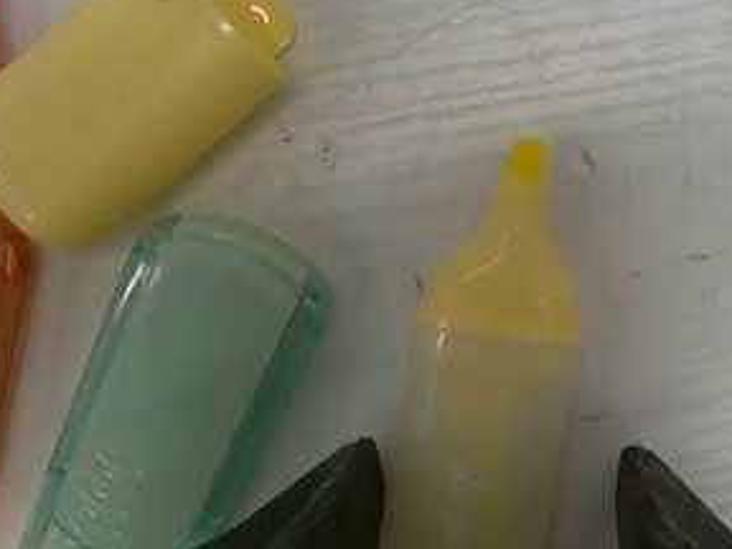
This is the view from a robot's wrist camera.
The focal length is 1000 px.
Operator: how far apart pixel (420, 357) and pixel (639, 118)
(A) 2 inches
(B) 1 inch
Robot: (A) 2 inches
Operator: Let me know the depth of pixel (718, 74).
(A) 11 inches
(B) 5 inches
Robot: (B) 5 inches
Operator: Guess how far pixel (522, 196) is from the lens.
(A) 3 inches
(B) 5 inches
Robot: (B) 5 inches
Operator: I want to know how far pixel (499, 479) is from pixel (463, 296).
(A) 1 inch
(B) 2 inches
Robot: (A) 1 inch
Operator: Estimate the distance from the camera to pixel (639, 118). In inches, please. A rough figure will do.
Robot: 5 inches
Operator: Check whether the distance from the camera to pixel (420, 357) is below 10 inches.
(A) No
(B) Yes
Robot: (B) Yes
Operator: Looking at this photo, what's the depth of pixel (463, 296)?
(A) 2 inches
(B) 5 inches
(C) 1 inch
(D) 11 inches
Robot: (B) 5 inches
Operator: depth from camera for pixel (499, 479)
(A) 5 inches
(B) 20 inches
(C) 10 inches
Robot: (A) 5 inches
